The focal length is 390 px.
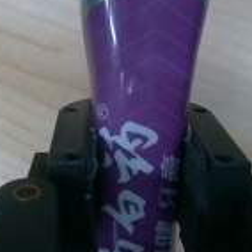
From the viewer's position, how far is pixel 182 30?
0.233 feet

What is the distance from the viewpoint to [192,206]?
0.08 meters

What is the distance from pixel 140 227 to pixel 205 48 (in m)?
0.13

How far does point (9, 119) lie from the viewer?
0.19m

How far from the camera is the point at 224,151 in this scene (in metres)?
0.08

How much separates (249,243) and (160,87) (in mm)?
34

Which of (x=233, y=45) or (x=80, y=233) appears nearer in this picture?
(x=80, y=233)

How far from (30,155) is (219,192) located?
5.11 inches

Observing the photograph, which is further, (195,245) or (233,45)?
(233,45)

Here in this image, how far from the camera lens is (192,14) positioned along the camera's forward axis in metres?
0.07

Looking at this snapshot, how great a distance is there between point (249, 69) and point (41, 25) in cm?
10.6

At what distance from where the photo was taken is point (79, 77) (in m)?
0.19

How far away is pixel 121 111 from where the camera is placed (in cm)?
7.6

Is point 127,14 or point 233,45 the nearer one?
point 127,14

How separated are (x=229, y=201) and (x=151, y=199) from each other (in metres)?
0.01

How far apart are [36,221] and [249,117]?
5.90 inches

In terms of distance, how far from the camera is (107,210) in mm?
82

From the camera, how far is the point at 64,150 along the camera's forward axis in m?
0.08

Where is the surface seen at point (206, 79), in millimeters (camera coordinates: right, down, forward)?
(39, -23, 193)

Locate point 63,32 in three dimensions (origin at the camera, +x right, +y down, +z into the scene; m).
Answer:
(-0.032, -0.048, 0.194)

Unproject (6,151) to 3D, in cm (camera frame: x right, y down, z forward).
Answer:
(-6.0, 1.3, 18.9)
